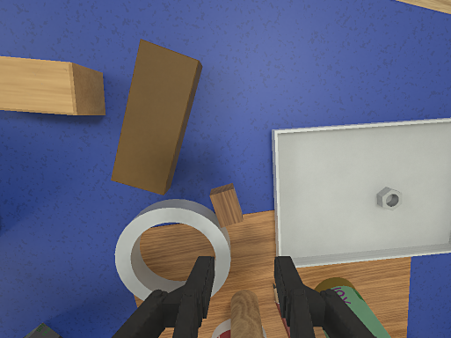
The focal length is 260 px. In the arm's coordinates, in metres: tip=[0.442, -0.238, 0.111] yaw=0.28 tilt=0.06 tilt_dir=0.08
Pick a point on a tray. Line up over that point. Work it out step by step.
Tray: pixel (352, 180)
Going straight down, the gripper lands at: (239, 218)
Offset right in the image ~ 0.109 m
Offset up in the image ~ 0.030 m
Image right, in the arm's axes = (cos(yaw), sin(yaw)) = (cos(0.28), sin(0.28)) = (0.961, 0.276)
Image up, in the arm's axes = (-sin(yaw), cos(yaw)) = (-0.276, 0.961)
Move = offset right * image right + offset up * image up = 0.109 * (0.961, 0.276) + 0.030 * (-0.276, 0.961) = (0.096, 0.059) m
Target = tip + move = (0.442, -0.238) + (0.096, 0.059) = (0.538, -0.179) m
Length of the move = sqrt(0.096**2 + 0.059**2) = 0.113 m
Already lined up (within 0.02 m)? 0.113 >= 0.02, so no
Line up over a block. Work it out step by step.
Block: pixel (226, 205)
Going straight down, the gripper lands at: (239, 218)
Offset right in the image ~ -0.012 m
Offset up in the image ~ 0.013 m
Image right, in the arm's axes = (cos(yaw), sin(yaw)) = (cos(0.28), sin(0.28)) = (0.961, 0.276)
Image up, in the arm's axes = (-sin(yaw), cos(yaw)) = (-0.276, 0.961)
Move = offset right * image right + offset up * image up = -0.012 * (0.961, 0.276) + 0.013 * (-0.276, 0.961) = (-0.015, 0.009) m
Target = tip + move = (0.442, -0.238) + (-0.015, 0.009) = (0.427, -0.229) m
Length of the move = sqrt((-0.015)**2 + 0.009**2) = 0.017 m
Already lined up (within 0.02 m)? 0.017 < 0.02, so yes
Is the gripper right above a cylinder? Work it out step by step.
Cylinder: pixel (246, 332)
Going straight down, the gripper lands at: (239, 218)
Offset right in the image ~ 0.004 m
Offset up in the image ~ -0.090 m
Image right, in the arm's axes = (cos(yaw), sin(yaw)) = (cos(0.28), sin(0.28)) = (0.961, 0.276)
Image up, in the arm's axes = (-sin(yaw), cos(yaw)) = (-0.276, 0.961)
Move = offset right * image right + offset up * image up = 0.004 * (0.961, 0.276) + (-0.090) * (-0.276, 0.961) = (0.029, -0.085) m
Target = tip + move = (0.442, -0.238) + (0.029, -0.085) = (0.471, -0.323) m
Length of the move = sqrt(0.029**2 + (-0.085)**2) = 0.090 m
Lined up (within 0.02 m)? 0.090 >= 0.02, so no
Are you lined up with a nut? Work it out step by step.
Nut: pixel (394, 200)
Going straight down, the gripper lands at: (239, 218)
Offset right in the image ~ 0.152 m
Offset up in the image ~ 0.011 m
Image right, in the arm's axes = (cos(yaw), sin(yaw)) = (cos(0.28), sin(0.28)) = (0.961, 0.276)
Image up, in the arm's axes = (-sin(yaw), cos(yaw)) = (-0.276, 0.961)
Move = offset right * image right + offset up * image up = 0.152 * (0.961, 0.276) + 0.011 * (-0.276, 0.961) = (0.143, 0.053) m
Target = tip + move = (0.442, -0.238) + (0.143, 0.053) = (0.585, -0.185) m
Length of the move = sqrt(0.143**2 + 0.053**2) = 0.153 m
Lined up (within 0.02 m)? 0.153 >= 0.02, so no
